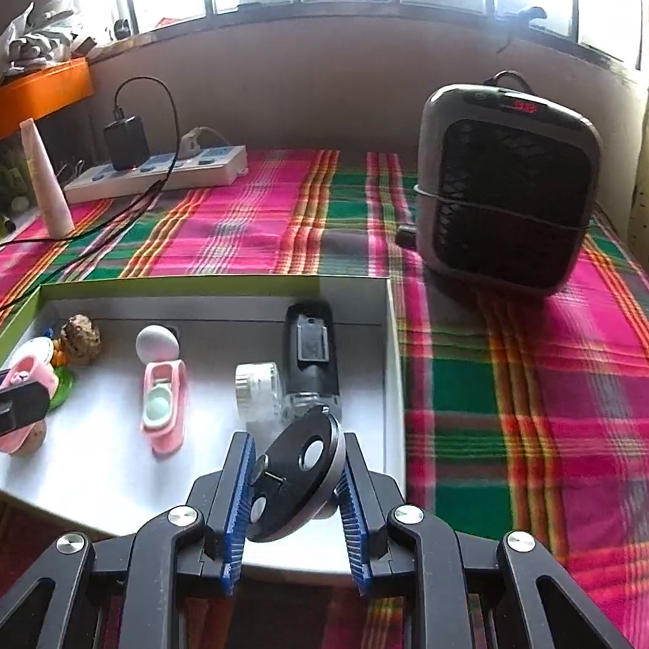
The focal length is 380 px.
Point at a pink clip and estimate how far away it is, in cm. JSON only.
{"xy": [165, 382], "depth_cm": 17.8}
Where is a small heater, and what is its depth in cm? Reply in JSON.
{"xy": [507, 162], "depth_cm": 16.5}
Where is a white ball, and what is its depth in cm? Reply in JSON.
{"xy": [156, 344], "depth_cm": 19.4}
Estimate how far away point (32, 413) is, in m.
0.14
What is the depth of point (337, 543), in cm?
13.7
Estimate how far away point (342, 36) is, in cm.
38.1
